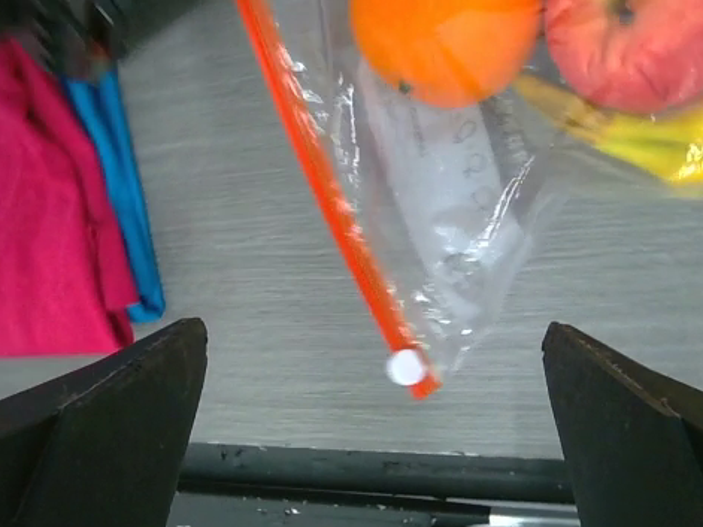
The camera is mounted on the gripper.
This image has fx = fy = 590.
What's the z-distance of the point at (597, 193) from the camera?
roughly 283 millimetres
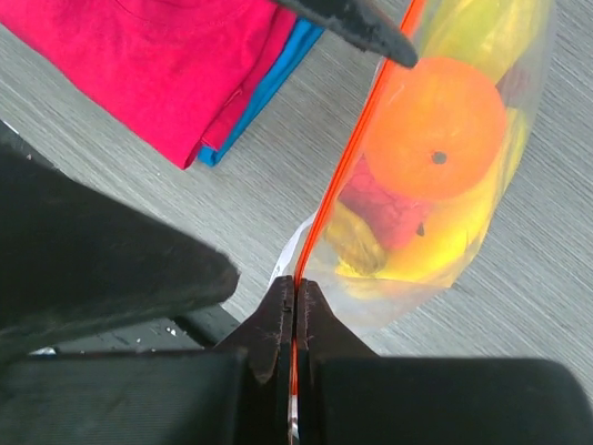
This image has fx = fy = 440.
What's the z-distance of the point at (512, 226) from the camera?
roughly 357 millimetres
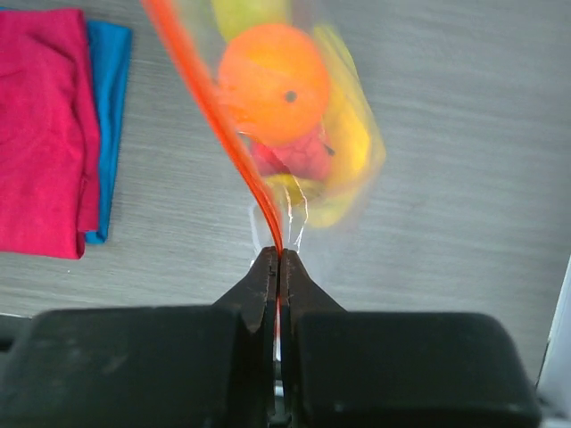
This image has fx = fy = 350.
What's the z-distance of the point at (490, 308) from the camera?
roughly 396 millimetres
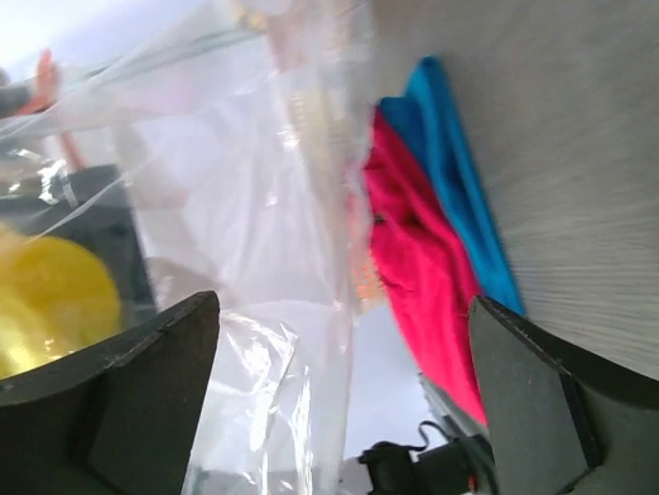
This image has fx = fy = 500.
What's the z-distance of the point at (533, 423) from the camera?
roughly 92 millimetres
